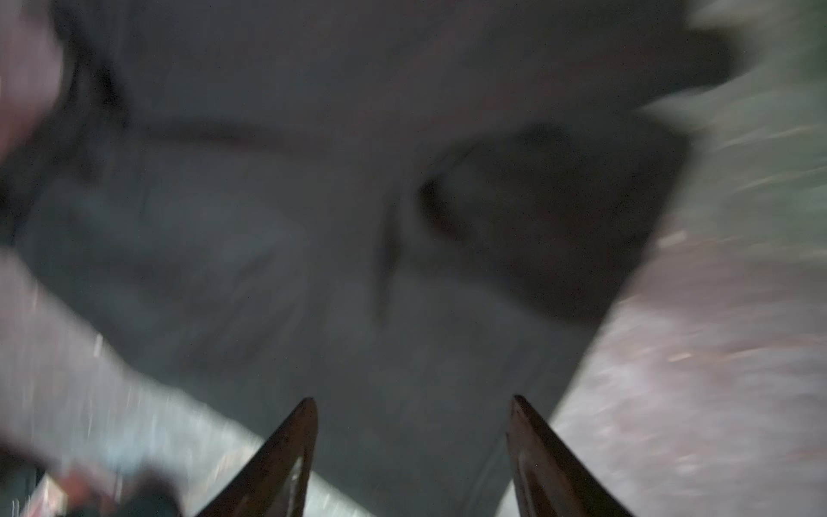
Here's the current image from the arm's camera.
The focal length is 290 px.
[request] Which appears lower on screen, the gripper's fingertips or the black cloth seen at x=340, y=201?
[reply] The gripper's fingertips.
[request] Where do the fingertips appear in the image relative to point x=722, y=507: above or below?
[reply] Above.
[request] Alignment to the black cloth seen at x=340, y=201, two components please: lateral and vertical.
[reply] 4.5 centimeters left and 2.4 centimeters up.
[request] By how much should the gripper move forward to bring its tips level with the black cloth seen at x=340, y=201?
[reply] About 13.7 centimeters.
